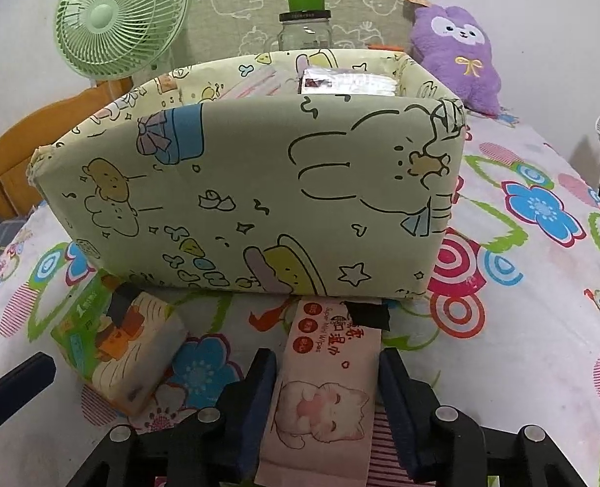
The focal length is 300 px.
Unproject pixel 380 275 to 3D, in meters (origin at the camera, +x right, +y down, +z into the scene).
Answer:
(0.034, 0.013, 0.124)

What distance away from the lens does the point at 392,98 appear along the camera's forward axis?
7.7 centimetres

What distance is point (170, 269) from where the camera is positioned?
0.14 metres

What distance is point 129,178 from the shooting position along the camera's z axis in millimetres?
105

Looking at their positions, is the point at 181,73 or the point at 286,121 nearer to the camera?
the point at 286,121

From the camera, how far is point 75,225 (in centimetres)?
12.5

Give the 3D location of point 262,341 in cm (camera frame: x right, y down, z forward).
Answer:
(-1.8, 4.4, 13.3)

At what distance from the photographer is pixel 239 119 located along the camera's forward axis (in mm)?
85

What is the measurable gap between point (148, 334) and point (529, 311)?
0.621ft

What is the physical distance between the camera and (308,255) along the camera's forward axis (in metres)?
0.12

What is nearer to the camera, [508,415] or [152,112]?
[508,415]

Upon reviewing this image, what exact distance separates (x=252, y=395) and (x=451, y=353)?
89 mm

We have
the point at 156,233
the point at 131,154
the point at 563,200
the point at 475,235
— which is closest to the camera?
the point at 131,154

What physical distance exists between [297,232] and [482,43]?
18.53 inches

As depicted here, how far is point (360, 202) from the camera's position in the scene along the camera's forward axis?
0.332 feet

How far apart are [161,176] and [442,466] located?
0.13 m

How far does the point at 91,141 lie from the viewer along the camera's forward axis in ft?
0.30

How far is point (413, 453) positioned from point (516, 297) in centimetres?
11.9

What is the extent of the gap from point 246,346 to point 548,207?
252 millimetres

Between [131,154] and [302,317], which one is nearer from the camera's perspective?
[131,154]

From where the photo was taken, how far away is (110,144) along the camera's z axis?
92 mm

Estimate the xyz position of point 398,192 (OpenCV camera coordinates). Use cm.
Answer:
(3.2, -1.8, 9.5)

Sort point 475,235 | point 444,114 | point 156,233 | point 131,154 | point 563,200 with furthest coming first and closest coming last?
point 563,200, point 475,235, point 156,233, point 131,154, point 444,114
